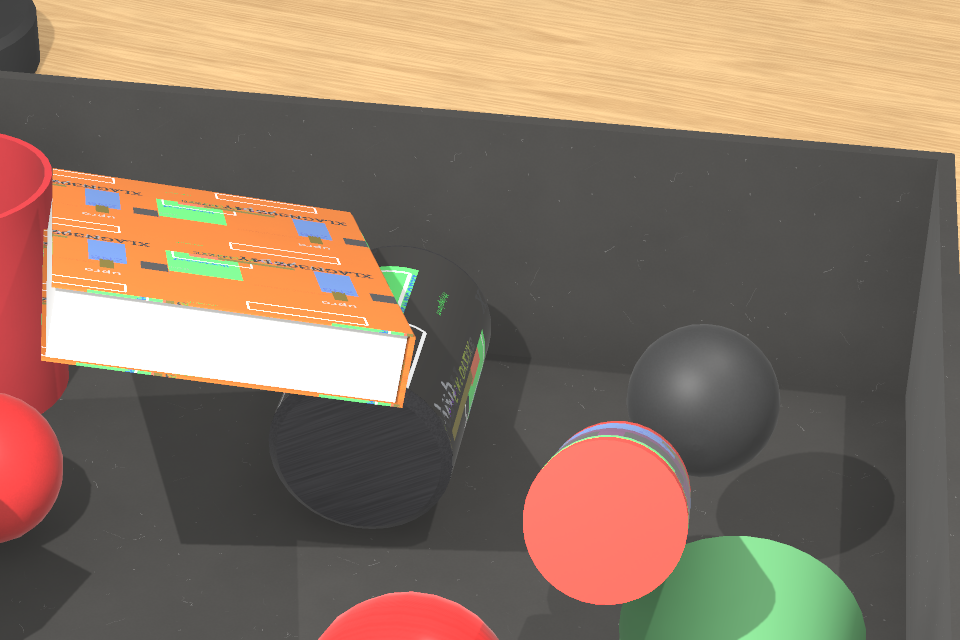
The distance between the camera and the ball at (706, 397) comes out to 839 millimetres.
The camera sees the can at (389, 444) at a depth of 913 millimetres.
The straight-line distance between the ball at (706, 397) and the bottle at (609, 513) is 125 millimetres.
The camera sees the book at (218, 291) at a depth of 816 millimetres.
